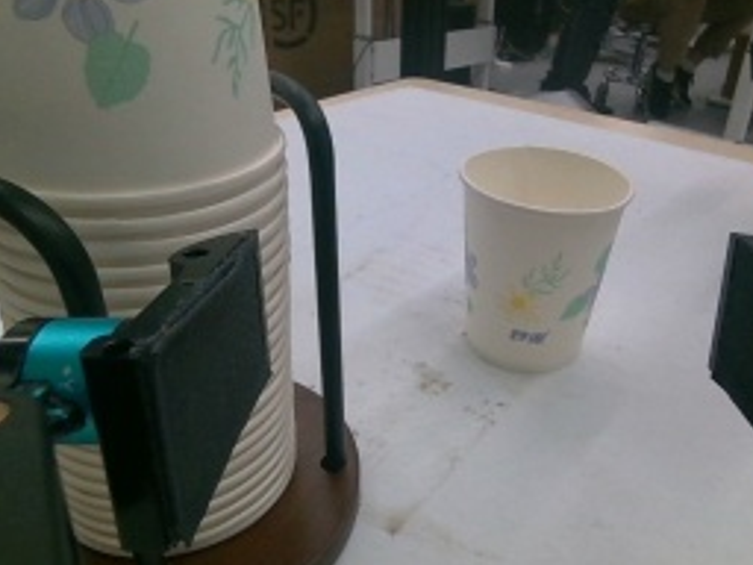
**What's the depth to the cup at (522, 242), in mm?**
244 mm

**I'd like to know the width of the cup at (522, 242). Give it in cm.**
5.7 cm

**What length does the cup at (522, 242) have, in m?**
0.099 m

